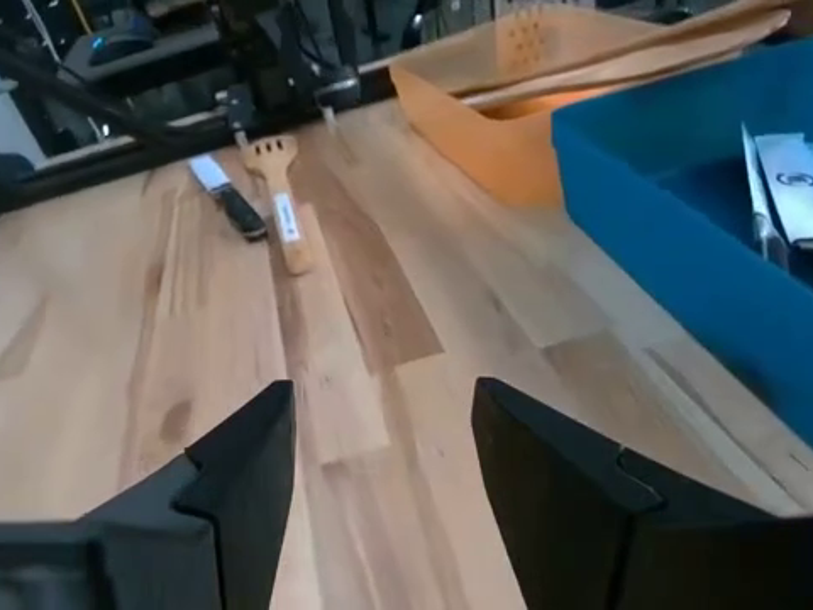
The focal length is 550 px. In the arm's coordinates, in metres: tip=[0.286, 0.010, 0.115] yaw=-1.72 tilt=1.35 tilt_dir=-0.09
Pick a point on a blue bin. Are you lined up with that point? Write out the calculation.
Blue bin: pixel (647, 141)
Spot straight below the gripper: below the picture
Error right in the picture ≈ 0.183 m
Error up in the picture ≈ 0.295 m
Picture right, in the arm's axes = (cos(yaw), sin(yaw)) = (cos(-1.72), sin(-1.72)) = (-0.149, -0.989)
Picture up, in the arm's axes = (-sin(yaw), cos(yaw)) = (0.989, -0.149)
Move = error right × picture right + error up × picture up = 0.183 × (-0.149, -0.989) + 0.295 × (0.989, -0.149) = (0.264, -0.225) m
Goal = tip + move = (0.286, 0.010) + (0.264, -0.225) = (0.550, -0.215) m
Length of the move = √(0.264² + (-0.225)²) = 0.347 m
Lined up (within 0.02 m)? 0.347 ≥ 0.02, so no
